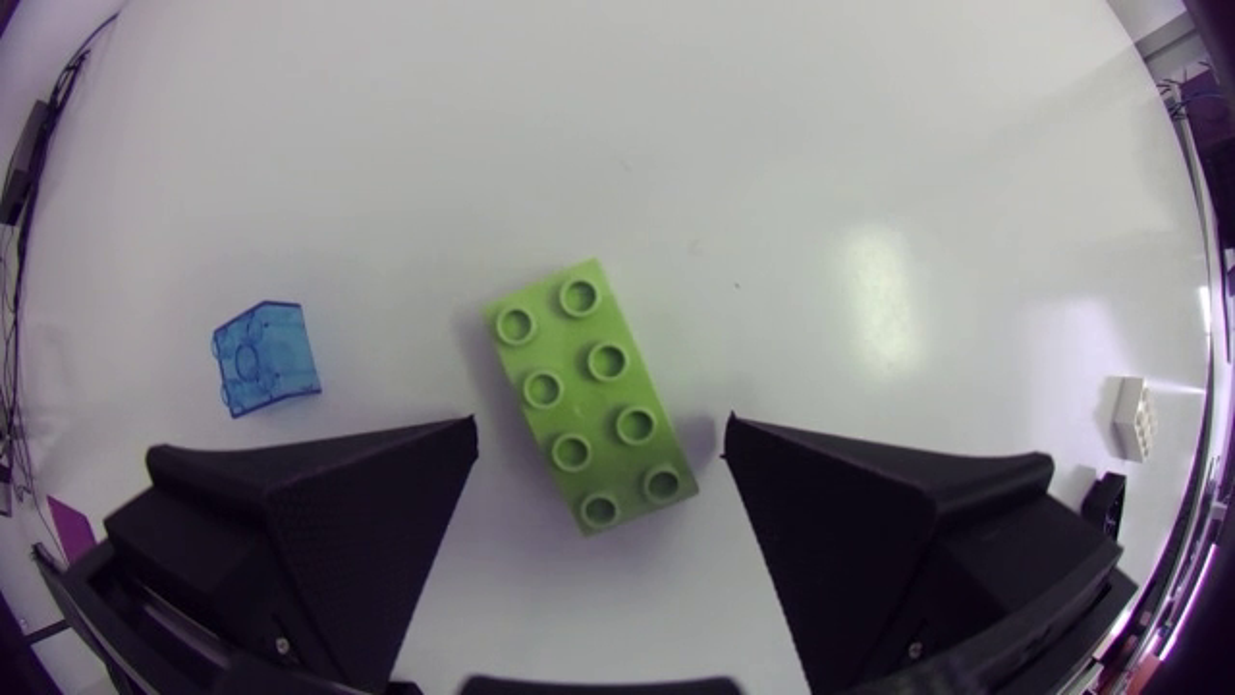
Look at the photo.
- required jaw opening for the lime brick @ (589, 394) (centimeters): 3.0
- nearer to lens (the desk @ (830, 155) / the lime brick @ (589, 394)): lime brick
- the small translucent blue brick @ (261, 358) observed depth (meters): 0.105
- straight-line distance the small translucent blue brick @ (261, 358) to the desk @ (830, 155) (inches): 7.4
